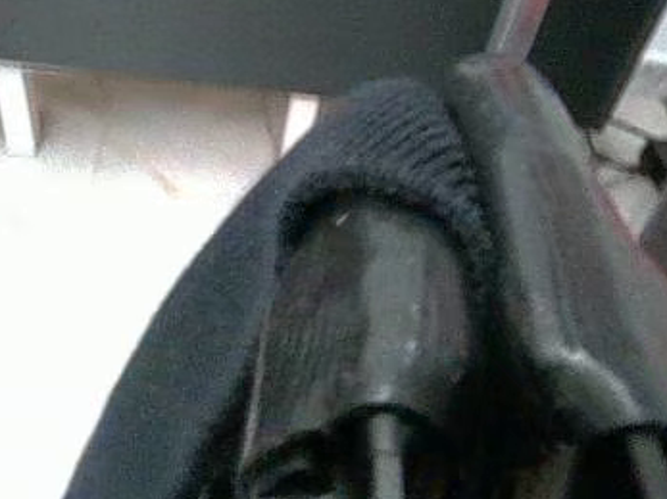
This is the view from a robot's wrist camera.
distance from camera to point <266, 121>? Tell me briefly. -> The depth is 110 centimetres.
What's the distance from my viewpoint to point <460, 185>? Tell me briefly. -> 7 centimetres from the camera.
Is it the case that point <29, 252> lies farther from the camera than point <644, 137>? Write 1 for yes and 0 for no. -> 0
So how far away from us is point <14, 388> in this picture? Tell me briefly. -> Roughly 80 centimetres.
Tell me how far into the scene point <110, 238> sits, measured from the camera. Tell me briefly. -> I'd say 93 centimetres.
